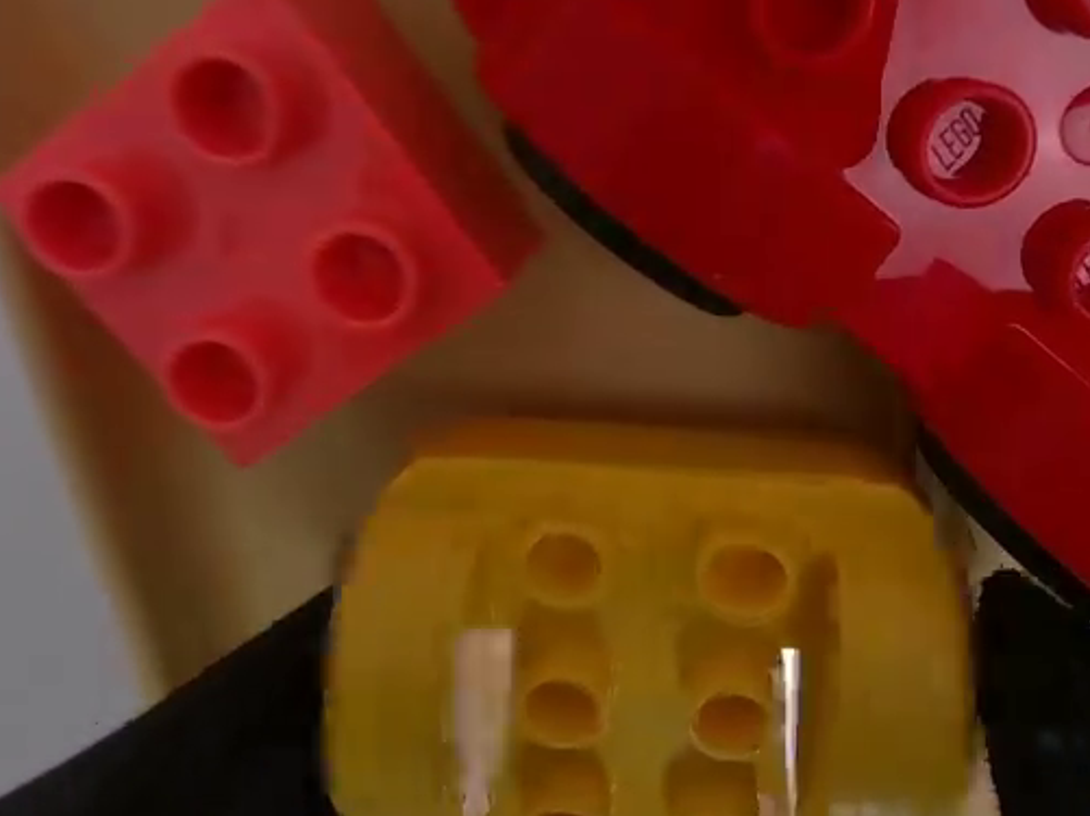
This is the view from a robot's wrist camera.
I'm curious how wide the red two-by-two brick at 262,207 is. Reply in plain English. I'd put it at 3.7 centimeters.
Can you tell how far the red two-by-two brick at 262,207 is from the camera? Reply in plain English. The red two-by-two brick at 262,207 sits about 7.1 centimeters away.
